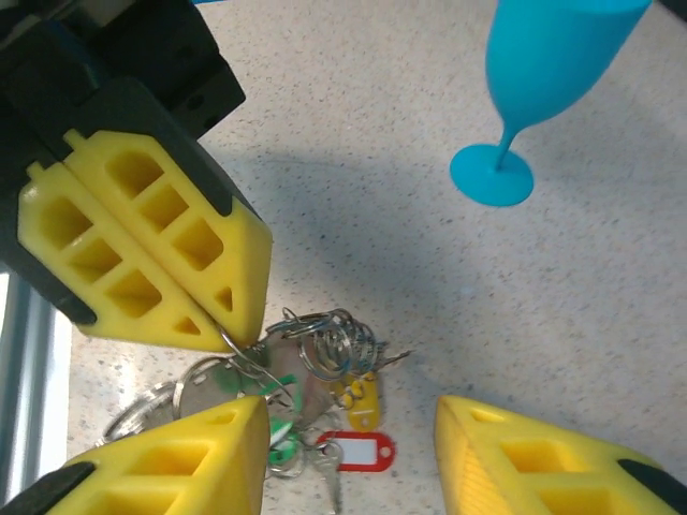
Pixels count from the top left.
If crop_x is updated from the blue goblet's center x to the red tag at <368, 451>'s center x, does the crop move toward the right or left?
Left.
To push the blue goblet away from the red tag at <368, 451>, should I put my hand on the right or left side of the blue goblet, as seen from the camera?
Left.
